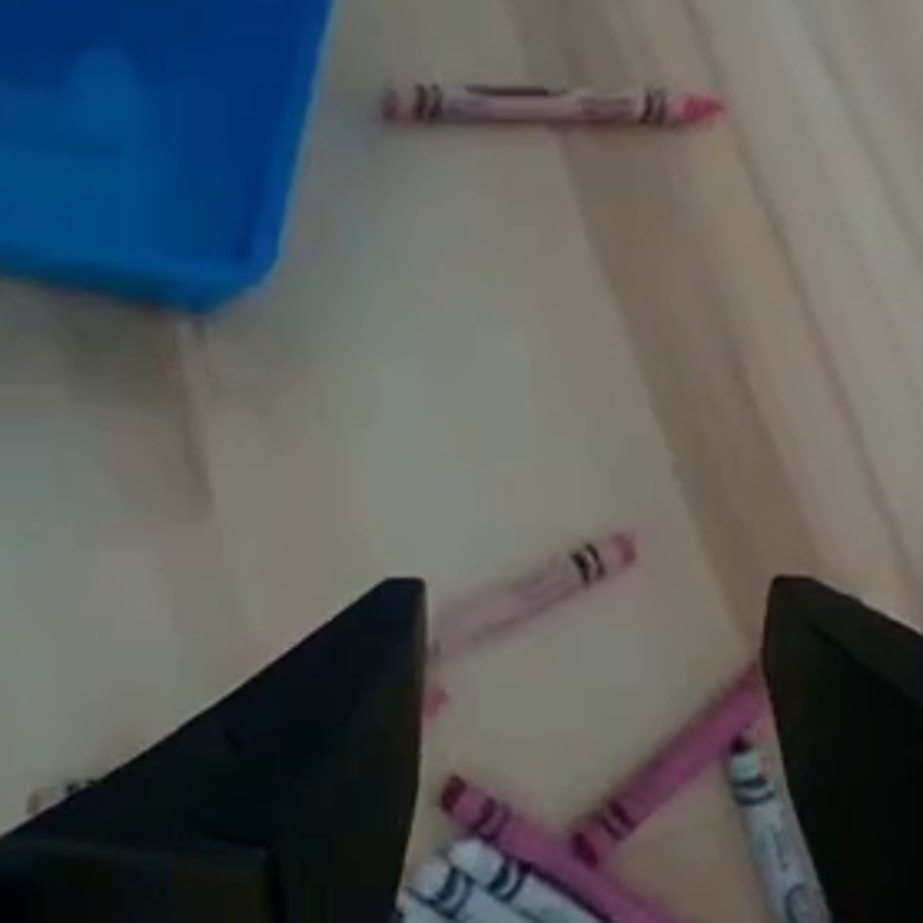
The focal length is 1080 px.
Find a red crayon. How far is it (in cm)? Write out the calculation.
Location: (429, 101)
Edge pixels: (383, 101), (721, 109)
Span in the image = √((721 − 383)² + (109 − 101)²) = 338 px
Real span ≈ 9.2 cm
Distance = focal length × real span ÷ span in the image = 1080 × 9.2 ÷ 338 = 29.4 cm
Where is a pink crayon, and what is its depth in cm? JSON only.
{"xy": [473, 805], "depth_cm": 24.5}
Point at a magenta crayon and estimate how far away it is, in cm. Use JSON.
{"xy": [695, 752], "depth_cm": 25.4}
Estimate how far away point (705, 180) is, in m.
0.292
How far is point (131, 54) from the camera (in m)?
0.268
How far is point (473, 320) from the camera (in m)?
0.272
